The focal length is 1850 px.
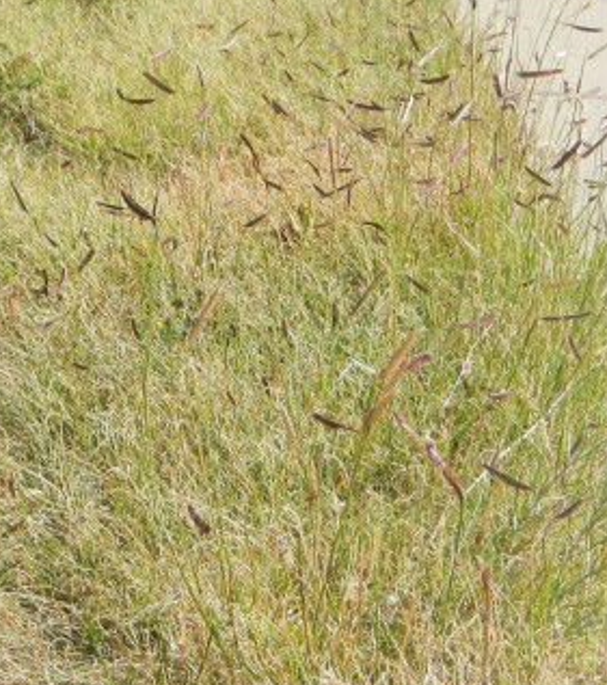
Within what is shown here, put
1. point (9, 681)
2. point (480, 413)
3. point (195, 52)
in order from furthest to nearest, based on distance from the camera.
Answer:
point (195, 52)
point (480, 413)
point (9, 681)

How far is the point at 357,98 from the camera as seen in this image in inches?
201

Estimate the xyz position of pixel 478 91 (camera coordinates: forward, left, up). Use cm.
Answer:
(514, -48, 69)

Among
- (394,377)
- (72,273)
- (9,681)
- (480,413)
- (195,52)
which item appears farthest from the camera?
(195,52)

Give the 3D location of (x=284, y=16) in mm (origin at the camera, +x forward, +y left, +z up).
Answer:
(5994, 64, 1051)

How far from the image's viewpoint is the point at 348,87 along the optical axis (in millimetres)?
5252

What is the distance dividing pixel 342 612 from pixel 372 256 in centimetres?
148

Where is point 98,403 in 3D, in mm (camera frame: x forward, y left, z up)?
(3660, 408, -120)

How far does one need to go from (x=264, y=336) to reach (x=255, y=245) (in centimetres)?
47

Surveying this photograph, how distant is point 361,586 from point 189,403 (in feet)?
2.33

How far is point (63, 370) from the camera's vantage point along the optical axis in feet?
12.2

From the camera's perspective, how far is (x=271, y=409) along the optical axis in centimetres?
352

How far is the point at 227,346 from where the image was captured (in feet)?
12.5

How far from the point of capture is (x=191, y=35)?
19.2ft

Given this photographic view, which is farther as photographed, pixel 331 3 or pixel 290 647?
pixel 331 3

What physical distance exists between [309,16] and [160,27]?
0.48m

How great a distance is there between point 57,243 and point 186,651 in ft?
5.53

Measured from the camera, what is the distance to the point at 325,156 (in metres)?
4.74

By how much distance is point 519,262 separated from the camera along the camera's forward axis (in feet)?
13.3

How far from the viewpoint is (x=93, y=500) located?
3.33 meters

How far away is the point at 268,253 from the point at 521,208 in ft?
1.96
